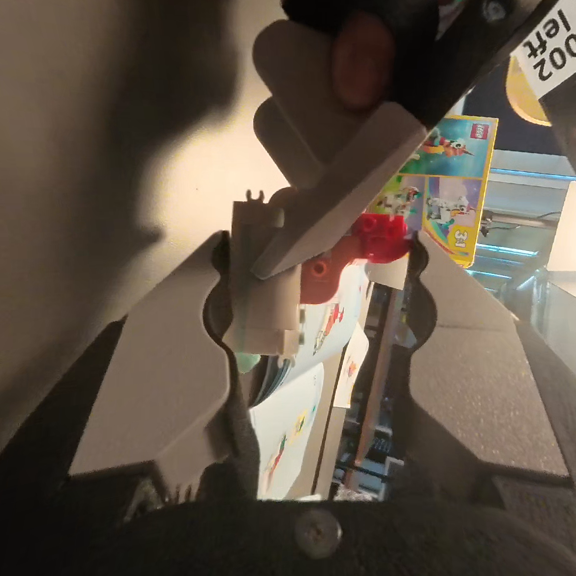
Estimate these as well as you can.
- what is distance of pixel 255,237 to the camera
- 4.8 inches
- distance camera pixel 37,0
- 3.5 inches
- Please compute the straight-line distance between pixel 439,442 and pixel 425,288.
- 1.7 inches
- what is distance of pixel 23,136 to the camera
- 3.6 inches
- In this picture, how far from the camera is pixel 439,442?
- 2.6 inches
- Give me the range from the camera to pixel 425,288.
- 3.9 inches
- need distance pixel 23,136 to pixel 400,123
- 3.7 inches
